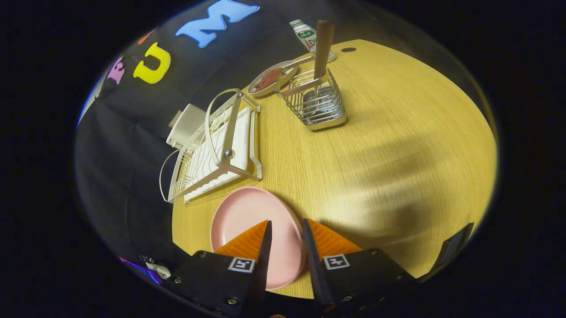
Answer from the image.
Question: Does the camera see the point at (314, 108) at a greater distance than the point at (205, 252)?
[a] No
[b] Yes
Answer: b

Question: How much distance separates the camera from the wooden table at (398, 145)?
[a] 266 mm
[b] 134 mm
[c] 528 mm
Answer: b

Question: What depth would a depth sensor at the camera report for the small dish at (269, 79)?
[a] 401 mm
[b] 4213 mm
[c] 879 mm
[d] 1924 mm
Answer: a

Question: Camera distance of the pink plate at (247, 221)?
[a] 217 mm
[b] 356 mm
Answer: a

